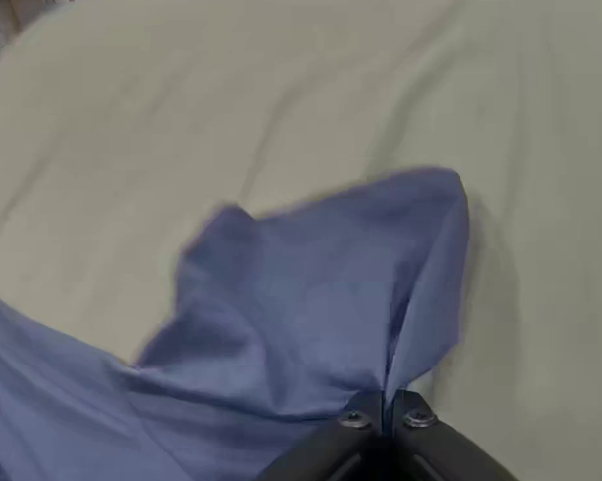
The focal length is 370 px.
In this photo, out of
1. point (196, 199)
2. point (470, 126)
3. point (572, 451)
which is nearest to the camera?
point (572, 451)

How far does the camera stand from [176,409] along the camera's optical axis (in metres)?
0.15

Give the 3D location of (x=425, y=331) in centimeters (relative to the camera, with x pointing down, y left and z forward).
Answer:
(3.4, -4.5, 12.8)

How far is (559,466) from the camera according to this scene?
106 mm

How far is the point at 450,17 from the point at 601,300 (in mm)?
281

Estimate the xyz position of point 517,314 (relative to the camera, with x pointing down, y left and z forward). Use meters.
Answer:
(0.034, -0.096, 0.143)

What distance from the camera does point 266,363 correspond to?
141 millimetres

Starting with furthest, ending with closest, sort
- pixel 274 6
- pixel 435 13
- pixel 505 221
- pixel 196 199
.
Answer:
1. pixel 274 6
2. pixel 435 13
3. pixel 196 199
4. pixel 505 221

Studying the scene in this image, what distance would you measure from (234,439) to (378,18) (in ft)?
1.13

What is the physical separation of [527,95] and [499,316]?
16.4cm

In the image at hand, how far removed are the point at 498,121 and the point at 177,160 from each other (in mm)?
221

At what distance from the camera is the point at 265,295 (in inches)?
6.23

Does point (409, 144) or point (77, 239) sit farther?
point (77, 239)

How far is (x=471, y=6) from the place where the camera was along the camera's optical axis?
11.33 inches

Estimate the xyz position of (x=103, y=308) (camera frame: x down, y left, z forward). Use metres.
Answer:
(0.040, 0.125, 0.210)

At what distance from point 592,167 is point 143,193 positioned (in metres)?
0.29

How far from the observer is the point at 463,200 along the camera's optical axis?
6.21 inches

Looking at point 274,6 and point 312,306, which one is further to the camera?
point 274,6

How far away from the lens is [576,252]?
0.15 metres

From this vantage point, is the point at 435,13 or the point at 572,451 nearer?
the point at 572,451

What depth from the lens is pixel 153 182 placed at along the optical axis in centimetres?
25.3

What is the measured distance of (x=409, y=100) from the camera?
22.9cm

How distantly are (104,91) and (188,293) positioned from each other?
32.3 centimetres
